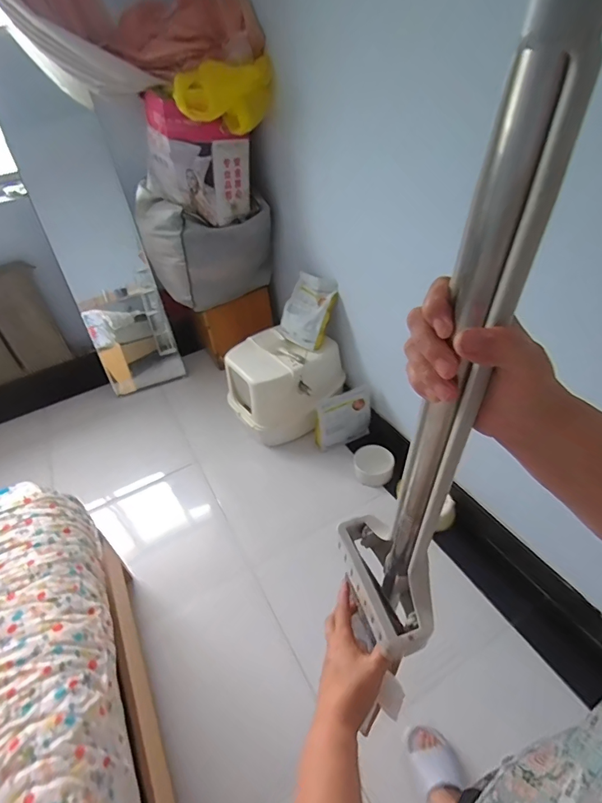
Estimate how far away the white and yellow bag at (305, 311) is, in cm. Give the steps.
Endpoints: (318, 276), (296, 345)
True size: about 32.6 cm
Size in pixels = sqrt((318 - 296)^2 + (345 - 276)^2) = 72 px
Focal length: about 430 px
Distance from the camera = focal length * true size / size in pixels = 430 * 32.6 / 72 = 194.7 cm
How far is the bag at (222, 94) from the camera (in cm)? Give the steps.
Endpoints: (171, 94), (273, 94)
True size: about 36.6 cm
Size in pixels = 273 - 171 = 102 px
Distance from the camera = focal length * true size / size in pixels = 430 * 36.6 / 102 = 154.3 cm
